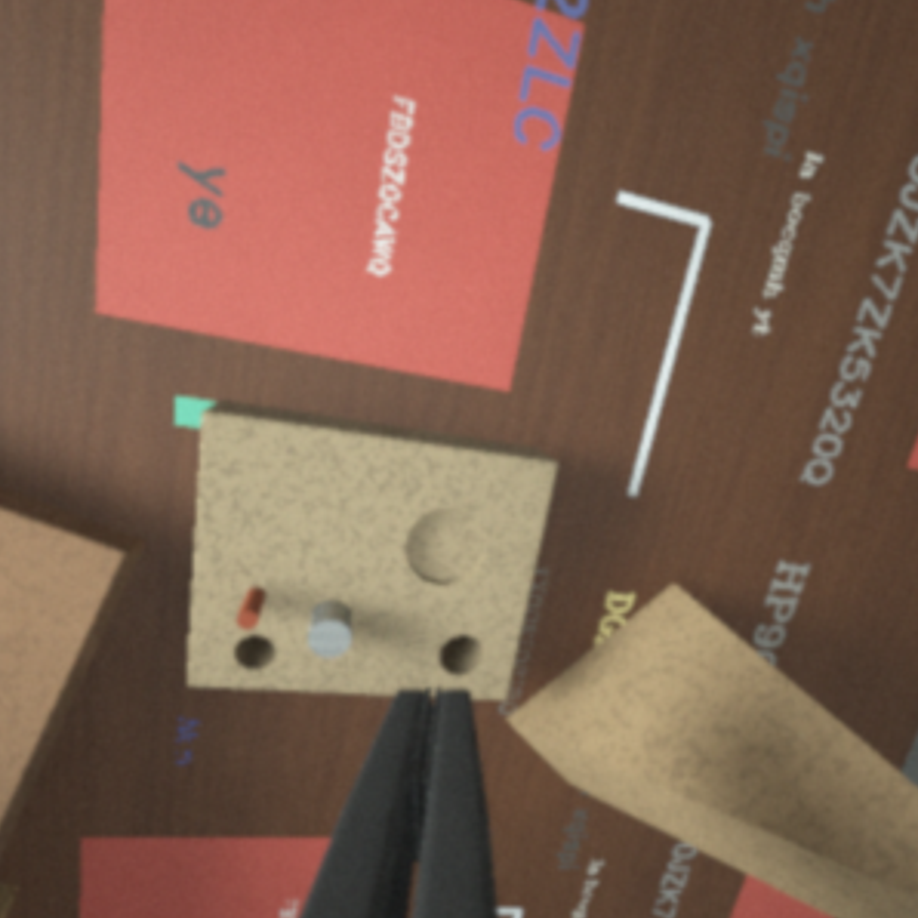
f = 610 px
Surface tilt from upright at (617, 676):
0°
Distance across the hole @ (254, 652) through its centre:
0.4 in
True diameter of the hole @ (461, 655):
0.5 in
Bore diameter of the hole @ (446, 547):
0.9 in
